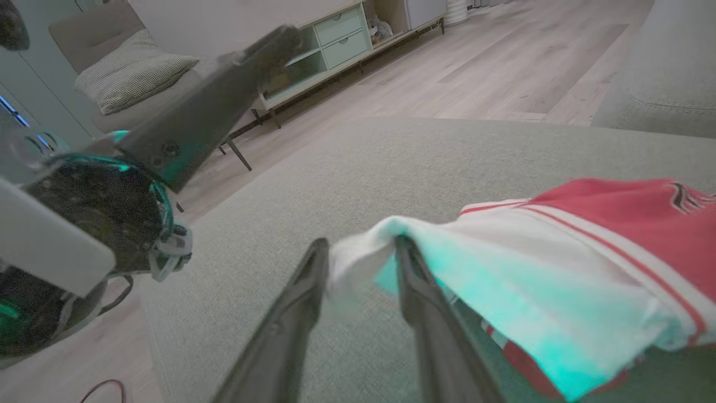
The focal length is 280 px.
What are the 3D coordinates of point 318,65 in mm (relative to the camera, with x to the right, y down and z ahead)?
(-287, -1138, 1973)

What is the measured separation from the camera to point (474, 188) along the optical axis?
0.842 ft

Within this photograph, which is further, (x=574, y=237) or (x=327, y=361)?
(x=327, y=361)

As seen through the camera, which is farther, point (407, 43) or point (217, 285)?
point (407, 43)

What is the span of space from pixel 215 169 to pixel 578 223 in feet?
6.196

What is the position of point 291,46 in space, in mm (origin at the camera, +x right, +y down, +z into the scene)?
(-35, -93, 142)

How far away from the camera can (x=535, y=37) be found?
1.716 m

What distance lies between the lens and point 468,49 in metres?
1.922

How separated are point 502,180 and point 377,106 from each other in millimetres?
1512

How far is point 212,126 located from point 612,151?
12.88 inches

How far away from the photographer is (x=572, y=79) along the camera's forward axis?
1.154 m

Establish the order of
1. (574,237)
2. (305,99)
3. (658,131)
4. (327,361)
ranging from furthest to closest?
(305,99) → (658,131) → (327,361) → (574,237)

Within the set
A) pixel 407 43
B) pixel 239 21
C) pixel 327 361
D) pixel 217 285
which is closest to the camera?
pixel 327 361

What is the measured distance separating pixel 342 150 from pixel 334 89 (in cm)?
197.8

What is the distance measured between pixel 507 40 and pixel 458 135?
204.7cm

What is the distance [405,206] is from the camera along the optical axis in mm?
269

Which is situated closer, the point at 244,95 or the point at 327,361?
the point at 244,95

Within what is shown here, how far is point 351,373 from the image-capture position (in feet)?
0.574

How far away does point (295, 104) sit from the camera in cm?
220.6

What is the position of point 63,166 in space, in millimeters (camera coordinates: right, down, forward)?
(-127, -25, 113)

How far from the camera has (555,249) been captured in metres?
0.119

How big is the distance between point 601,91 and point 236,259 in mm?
1392

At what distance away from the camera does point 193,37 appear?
1.666 m
